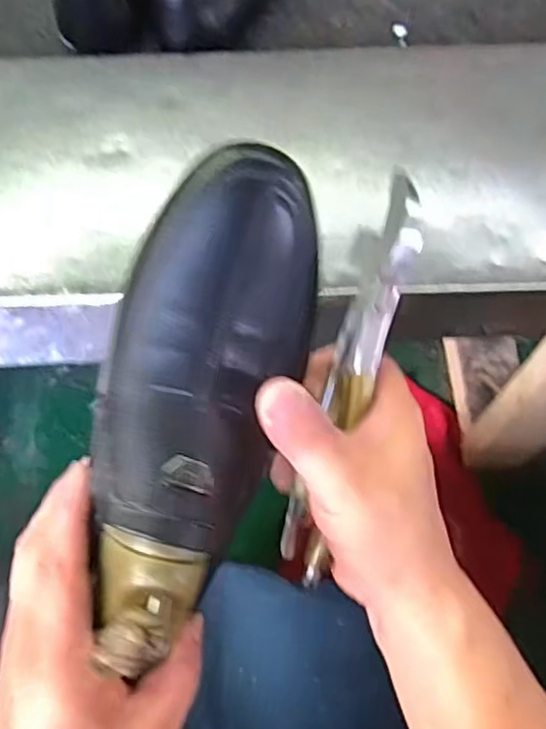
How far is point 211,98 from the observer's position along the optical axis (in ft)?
1.680

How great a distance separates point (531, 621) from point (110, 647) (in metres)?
0.983

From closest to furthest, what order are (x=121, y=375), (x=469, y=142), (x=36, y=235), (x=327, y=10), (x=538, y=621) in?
(x=121, y=375)
(x=36, y=235)
(x=469, y=142)
(x=327, y=10)
(x=538, y=621)

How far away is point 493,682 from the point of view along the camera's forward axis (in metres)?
0.273

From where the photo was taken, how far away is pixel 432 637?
284mm

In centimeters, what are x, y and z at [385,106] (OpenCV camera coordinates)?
(8.0, -18.4, 52.6)

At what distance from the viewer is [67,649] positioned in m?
0.251

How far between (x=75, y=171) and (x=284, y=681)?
41.4 cm

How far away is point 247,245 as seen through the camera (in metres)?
0.281

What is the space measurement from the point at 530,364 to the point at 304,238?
629 mm

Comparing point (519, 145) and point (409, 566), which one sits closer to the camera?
point (409, 566)

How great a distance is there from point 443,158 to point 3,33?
38.5 centimetres

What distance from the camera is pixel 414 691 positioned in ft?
0.969

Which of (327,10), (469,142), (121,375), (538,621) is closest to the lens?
(121,375)

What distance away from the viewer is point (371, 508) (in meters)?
0.277

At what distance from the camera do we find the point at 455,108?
533 millimetres

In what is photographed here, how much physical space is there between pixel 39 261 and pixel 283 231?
0.741 ft

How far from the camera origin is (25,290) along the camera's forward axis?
0.435 metres

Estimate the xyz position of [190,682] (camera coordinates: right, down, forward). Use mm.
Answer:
(-37, 143, 280)

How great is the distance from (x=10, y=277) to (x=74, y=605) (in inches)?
9.99

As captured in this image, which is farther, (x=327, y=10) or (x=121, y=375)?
(x=327, y=10)

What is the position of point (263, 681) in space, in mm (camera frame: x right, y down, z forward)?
(-7, 256, 508)

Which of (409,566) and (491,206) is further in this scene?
(491,206)
